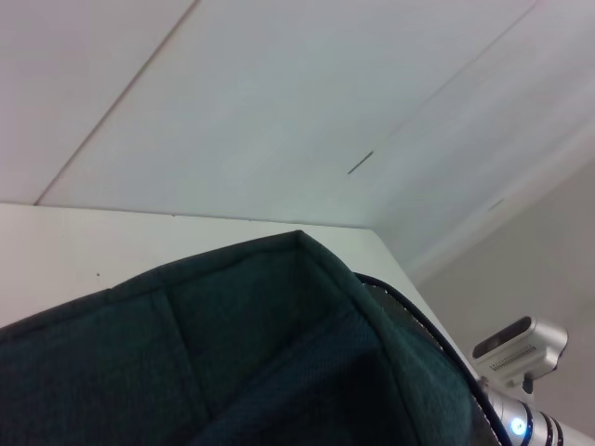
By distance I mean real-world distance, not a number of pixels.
distance from the spot at (240, 59) to the spot at (463, 318)	1208 millimetres
camera proximity the spot at (43, 62) vs the spot at (240, 59)	The spot at (43, 62)
the spot at (99, 32) z distance from camera	342 millimetres
estimated depth of the spot at (352, 242)	866 millimetres
